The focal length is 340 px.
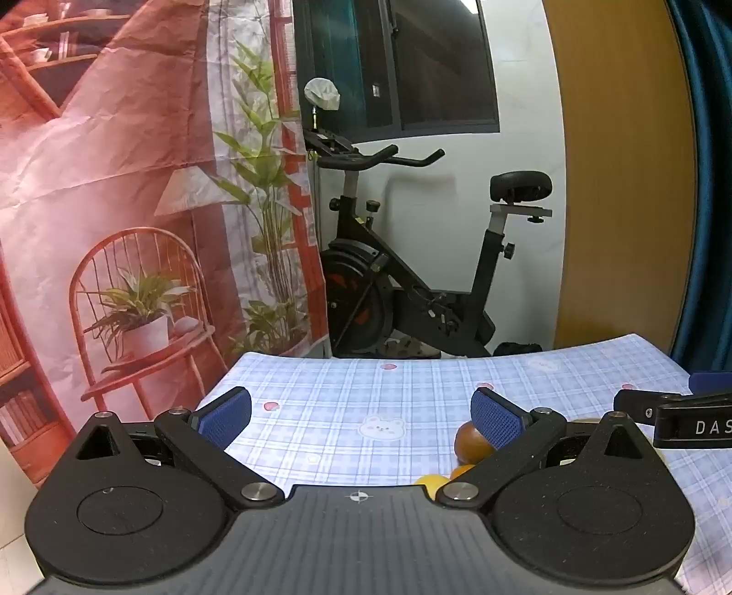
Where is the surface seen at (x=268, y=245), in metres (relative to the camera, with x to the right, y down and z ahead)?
(-0.301, -0.216, 1.087)

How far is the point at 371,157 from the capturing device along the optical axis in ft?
3.031

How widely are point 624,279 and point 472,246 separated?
2.631 ft

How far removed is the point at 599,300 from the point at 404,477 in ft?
1.870

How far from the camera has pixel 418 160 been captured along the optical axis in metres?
1.247

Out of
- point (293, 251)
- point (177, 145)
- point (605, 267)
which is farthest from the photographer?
point (293, 251)

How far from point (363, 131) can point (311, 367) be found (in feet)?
4.318

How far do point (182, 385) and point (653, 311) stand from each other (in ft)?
3.998

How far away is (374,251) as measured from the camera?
127.8cm

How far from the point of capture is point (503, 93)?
1.009 m

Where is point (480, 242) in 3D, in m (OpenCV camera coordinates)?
(0.485, -0.275, 1.310)

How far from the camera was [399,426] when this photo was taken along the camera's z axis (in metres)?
0.463

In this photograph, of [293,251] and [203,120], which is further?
[293,251]

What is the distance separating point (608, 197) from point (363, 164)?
67.7 centimetres

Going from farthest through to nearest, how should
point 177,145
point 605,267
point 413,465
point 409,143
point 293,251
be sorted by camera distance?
1. point 409,143
2. point 293,251
3. point 177,145
4. point 605,267
5. point 413,465

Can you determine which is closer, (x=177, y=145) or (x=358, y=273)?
(x=177, y=145)

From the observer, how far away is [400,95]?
4.417 feet

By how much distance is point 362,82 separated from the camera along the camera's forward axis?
1.458 metres

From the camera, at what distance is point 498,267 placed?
4.279 feet

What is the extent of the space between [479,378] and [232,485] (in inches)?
21.36

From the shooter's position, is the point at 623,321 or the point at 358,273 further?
the point at 358,273

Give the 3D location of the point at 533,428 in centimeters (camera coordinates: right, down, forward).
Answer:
(4.7, 3.2, 8.1)

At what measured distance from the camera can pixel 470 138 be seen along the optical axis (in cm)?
116.0
